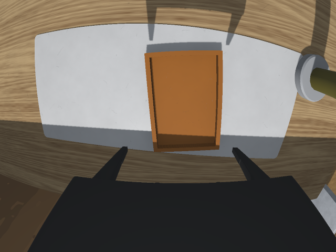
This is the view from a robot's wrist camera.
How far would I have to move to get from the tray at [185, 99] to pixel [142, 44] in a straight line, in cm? 11.1 cm
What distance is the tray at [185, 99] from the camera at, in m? 0.270 m
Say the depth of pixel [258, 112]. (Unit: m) 0.275 m
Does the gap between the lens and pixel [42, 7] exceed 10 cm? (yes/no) yes
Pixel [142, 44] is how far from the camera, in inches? 9.5 in
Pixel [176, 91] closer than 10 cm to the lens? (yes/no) no
